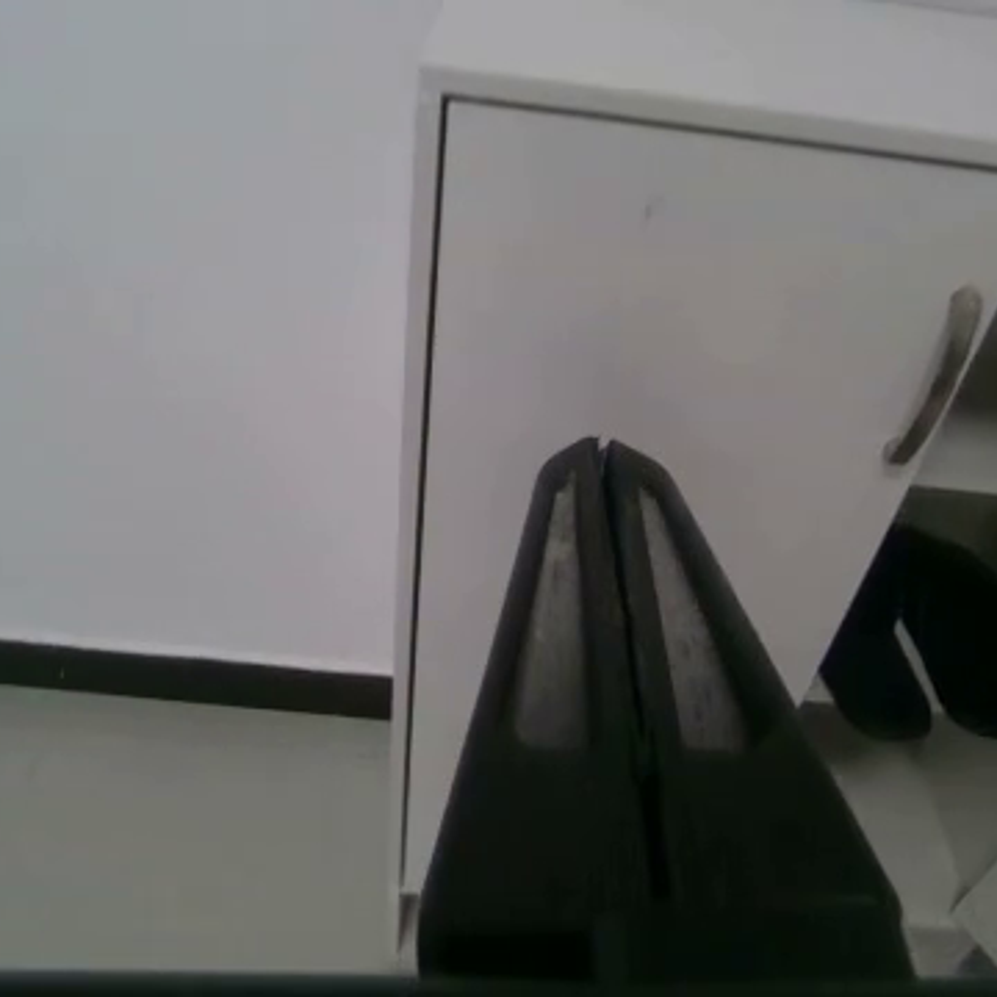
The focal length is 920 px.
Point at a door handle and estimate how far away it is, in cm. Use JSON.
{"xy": [965, 303], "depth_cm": 34.6}
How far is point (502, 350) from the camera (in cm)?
35.6
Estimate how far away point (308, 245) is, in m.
0.607
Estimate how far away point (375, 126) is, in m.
0.557
